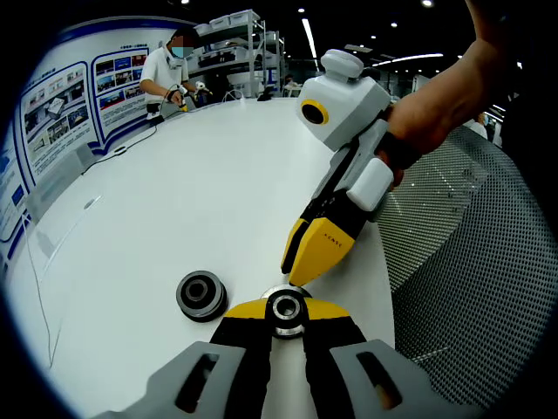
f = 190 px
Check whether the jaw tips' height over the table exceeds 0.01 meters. yes
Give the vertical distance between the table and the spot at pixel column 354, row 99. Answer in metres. 0.137
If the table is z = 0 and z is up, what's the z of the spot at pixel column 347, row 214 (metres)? 0.072
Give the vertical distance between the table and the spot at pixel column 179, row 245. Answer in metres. 0.000
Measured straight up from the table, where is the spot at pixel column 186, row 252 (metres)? 0.000
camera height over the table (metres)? 0.148
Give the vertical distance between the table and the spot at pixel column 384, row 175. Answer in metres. 0.097
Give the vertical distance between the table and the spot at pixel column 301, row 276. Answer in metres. 0.039
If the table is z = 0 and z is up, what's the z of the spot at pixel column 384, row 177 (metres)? 0.096
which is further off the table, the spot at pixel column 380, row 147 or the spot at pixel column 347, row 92 spot at pixel column 347, row 92
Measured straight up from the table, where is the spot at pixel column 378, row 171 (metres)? 0.099
